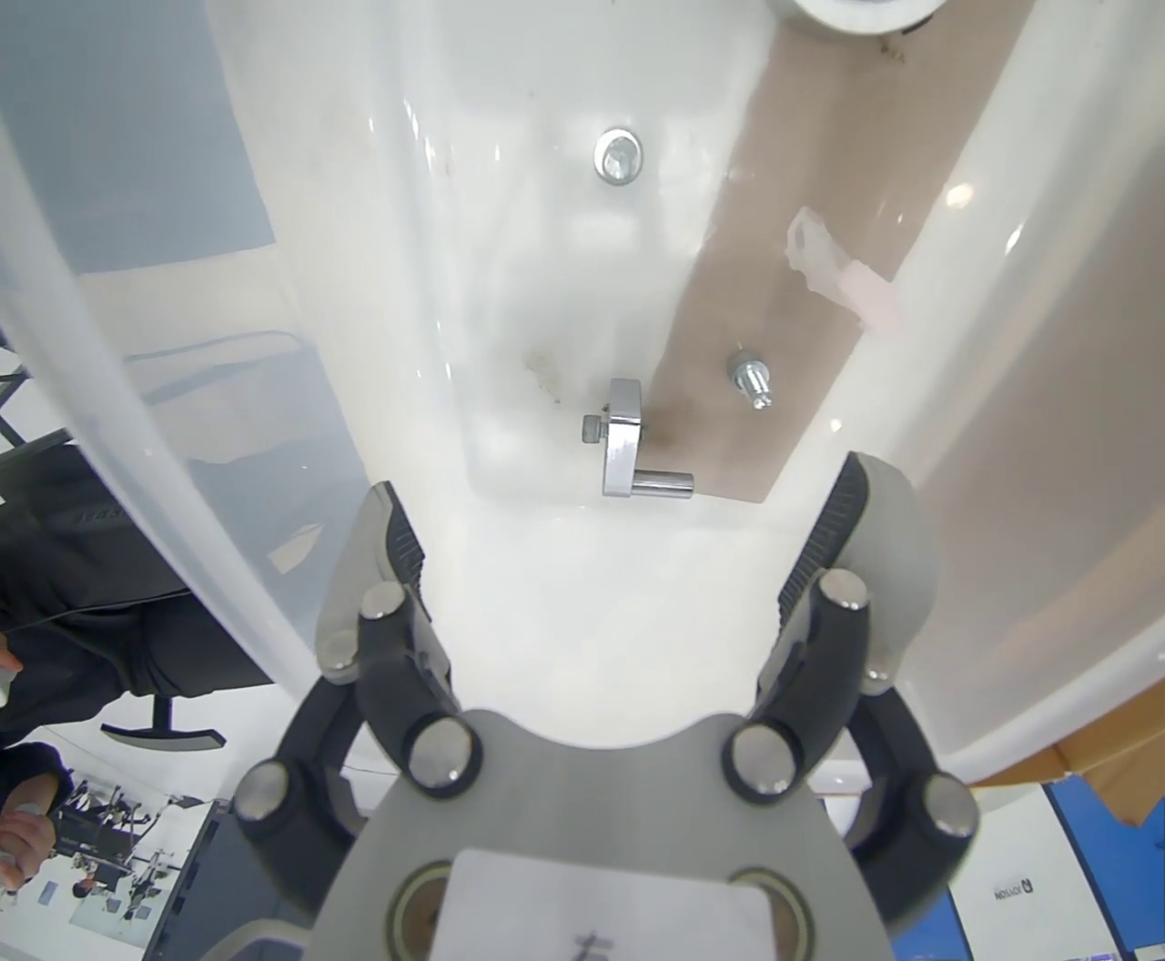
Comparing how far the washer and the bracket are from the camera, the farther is the bracket.
